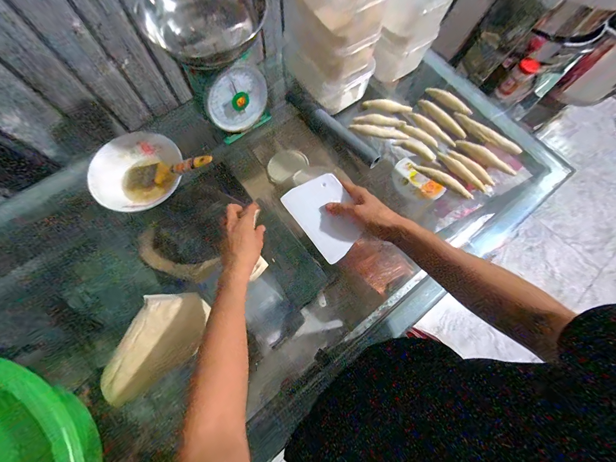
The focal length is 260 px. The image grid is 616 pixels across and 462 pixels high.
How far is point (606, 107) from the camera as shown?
170.6 cm

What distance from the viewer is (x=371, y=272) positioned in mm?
1050

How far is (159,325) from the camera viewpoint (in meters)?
0.437

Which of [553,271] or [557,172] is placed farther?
[553,271]

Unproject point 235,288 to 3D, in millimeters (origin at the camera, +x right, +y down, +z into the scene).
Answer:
(-109, 87, 399)

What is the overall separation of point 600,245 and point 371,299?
1314mm

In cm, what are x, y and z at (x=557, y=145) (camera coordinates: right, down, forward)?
(156.3, -53.4, 164.8)

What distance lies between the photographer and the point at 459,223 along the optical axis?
84.9 centimetres

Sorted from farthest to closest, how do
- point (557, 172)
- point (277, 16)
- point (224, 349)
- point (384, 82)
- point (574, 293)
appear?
point (574, 293)
point (384, 82)
point (277, 16)
point (557, 172)
point (224, 349)

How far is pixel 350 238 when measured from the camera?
0.458 meters

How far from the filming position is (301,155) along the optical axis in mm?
1137

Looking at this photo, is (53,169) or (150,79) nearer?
(53,169)

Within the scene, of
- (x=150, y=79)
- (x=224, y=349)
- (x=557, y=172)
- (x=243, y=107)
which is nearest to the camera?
(x=224, y=349)

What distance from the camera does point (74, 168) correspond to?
648 mm

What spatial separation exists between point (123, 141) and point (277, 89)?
65.1 cm

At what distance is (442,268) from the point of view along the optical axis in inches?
15.58

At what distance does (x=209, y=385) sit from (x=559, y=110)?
206.3cm

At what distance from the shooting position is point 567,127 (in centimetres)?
161.9

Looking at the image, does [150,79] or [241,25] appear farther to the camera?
[150,79]

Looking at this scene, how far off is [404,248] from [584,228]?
163.0 cm

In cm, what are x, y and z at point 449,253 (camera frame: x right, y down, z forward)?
(20.8, 3.4, 38.7)

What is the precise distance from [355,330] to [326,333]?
60.2cm

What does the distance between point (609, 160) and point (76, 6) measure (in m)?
2.375
